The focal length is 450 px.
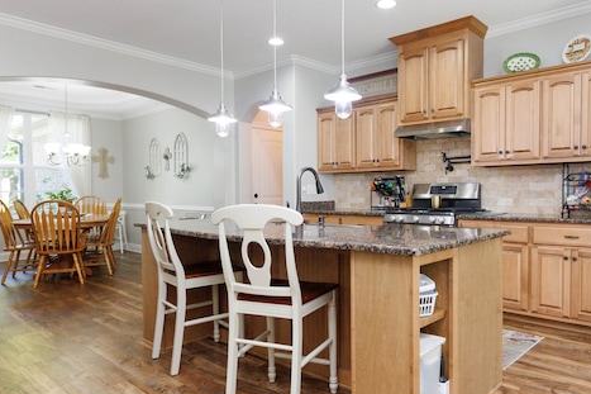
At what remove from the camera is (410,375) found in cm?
168

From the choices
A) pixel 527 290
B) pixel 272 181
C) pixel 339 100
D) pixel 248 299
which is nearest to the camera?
pixel 248 299

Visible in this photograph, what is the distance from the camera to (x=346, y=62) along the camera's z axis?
204 inches

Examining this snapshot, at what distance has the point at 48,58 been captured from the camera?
4413 millimetres

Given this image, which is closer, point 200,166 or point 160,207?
point 160,207

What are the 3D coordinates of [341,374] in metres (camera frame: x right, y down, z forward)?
(0.25, 0.98, 2.42)

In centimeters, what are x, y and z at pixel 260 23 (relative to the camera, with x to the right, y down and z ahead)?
(-31, -156, 412)

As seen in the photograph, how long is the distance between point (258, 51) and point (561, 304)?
378 cm

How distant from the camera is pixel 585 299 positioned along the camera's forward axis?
3.04 meters

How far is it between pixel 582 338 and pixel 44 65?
202 inches

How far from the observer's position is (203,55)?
5.09m

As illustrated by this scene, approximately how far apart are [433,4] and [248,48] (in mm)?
2018

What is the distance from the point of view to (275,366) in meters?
2.66

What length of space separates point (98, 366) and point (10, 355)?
0.72 meters

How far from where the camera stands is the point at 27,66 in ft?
14.1

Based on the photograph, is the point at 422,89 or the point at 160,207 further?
the point at 422,89

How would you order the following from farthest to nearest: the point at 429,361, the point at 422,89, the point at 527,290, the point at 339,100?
the point at 422,89
the point at 527,290
the point at 339,100
the point at 429,361

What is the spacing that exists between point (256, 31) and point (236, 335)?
3.11 metres

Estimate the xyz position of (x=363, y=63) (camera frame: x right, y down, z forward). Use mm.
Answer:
(797, -1532, 5136)

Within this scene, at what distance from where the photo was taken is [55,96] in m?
7.45

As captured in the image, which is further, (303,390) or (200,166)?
(200,166)

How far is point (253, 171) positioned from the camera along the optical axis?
232 inches

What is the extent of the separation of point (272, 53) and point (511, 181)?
283cm
